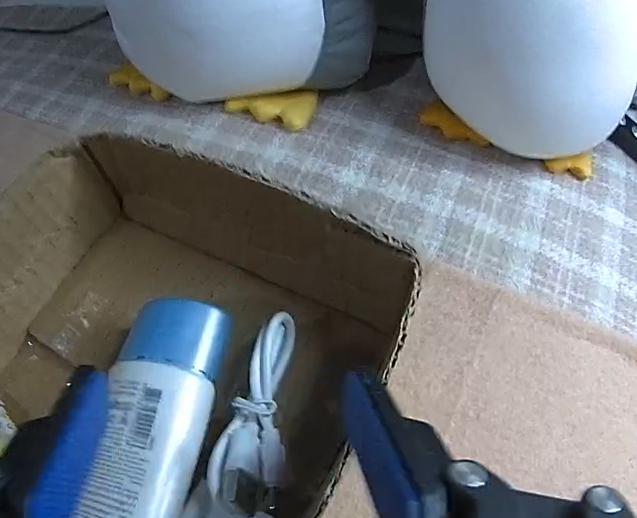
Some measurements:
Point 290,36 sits 24.1 centimeters from the camera.
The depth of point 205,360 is 16.8 centimeters.
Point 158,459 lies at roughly 14.4 centimeters from the camera.
